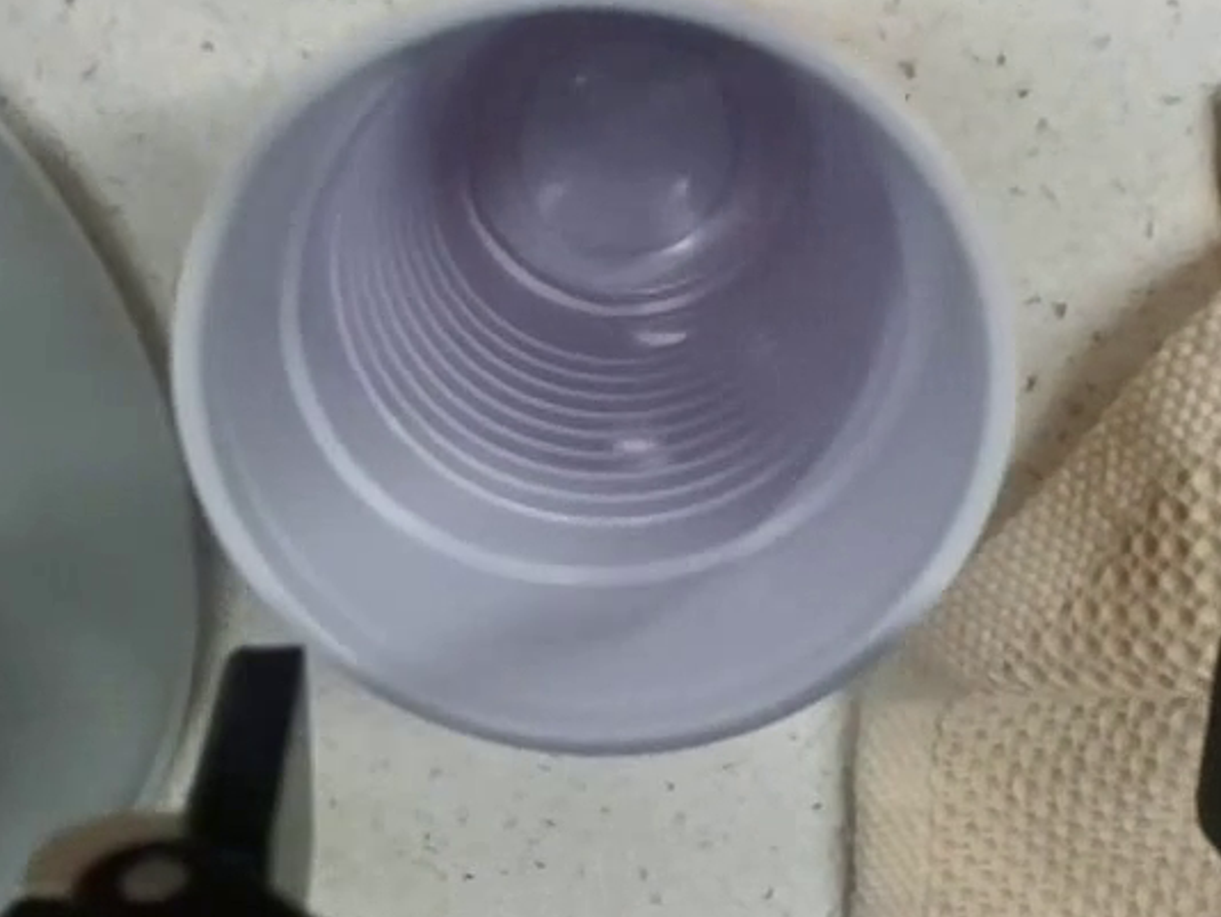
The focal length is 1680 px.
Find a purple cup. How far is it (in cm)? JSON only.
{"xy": [597, 337], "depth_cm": 28.1}
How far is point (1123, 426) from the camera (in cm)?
28.0
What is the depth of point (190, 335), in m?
0.184
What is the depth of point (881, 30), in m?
0.277
